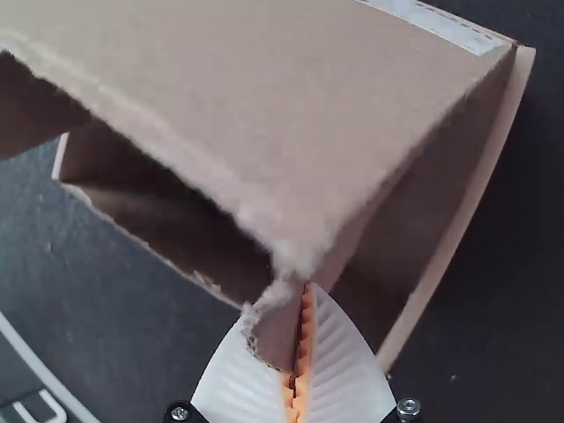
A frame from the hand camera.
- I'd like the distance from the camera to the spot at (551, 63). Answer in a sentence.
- The spot at (551, 63) has a depth from the camera of 0.194m.
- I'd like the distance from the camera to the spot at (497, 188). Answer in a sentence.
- The spot at (497, 188) has a depth from the camera of 0.214m.
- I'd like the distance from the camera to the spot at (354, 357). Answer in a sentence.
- The spot at (354, 357) has a depth from the camera of 0.113m.
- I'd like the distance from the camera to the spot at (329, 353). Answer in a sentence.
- The spot at (329, 353) has a depth from the camera of 0.114m.
